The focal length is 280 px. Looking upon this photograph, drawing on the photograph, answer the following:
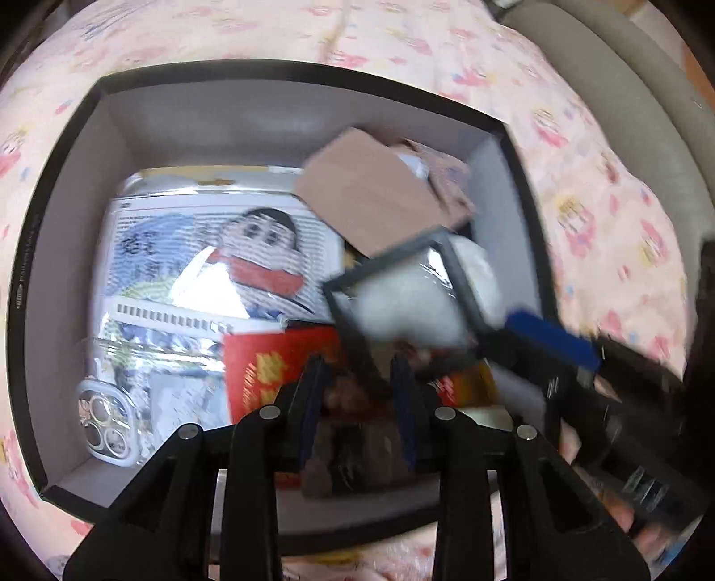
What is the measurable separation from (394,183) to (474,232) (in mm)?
100

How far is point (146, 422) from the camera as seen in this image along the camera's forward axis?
0.139 m

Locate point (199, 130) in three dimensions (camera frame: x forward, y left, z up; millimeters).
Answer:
(179, 135, 139)

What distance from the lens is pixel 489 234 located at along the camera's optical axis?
22.5 cm

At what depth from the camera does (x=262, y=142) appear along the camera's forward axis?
211mm

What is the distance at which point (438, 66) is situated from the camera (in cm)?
34.5

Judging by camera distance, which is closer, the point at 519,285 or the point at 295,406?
the point at 295,406

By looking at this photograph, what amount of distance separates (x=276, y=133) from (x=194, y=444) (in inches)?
9.23

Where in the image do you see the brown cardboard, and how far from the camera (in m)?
[367,201], 0.197 m

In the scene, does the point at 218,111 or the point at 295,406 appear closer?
the point at 295,406

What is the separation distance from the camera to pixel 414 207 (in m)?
0.198

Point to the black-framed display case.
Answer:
[402,304]

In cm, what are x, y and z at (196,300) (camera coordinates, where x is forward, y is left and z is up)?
(16.7, 10.9, -0.6)

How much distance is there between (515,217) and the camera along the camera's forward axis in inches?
7.59

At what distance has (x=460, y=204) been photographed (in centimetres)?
21.5

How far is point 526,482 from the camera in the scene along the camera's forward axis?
47 mm

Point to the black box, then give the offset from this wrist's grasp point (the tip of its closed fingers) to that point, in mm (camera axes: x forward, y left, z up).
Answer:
(268, 72), offset (14, 62, 194)

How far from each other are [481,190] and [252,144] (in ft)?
0.712

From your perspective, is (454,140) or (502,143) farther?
(454,140)

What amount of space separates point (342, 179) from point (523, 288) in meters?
0.164
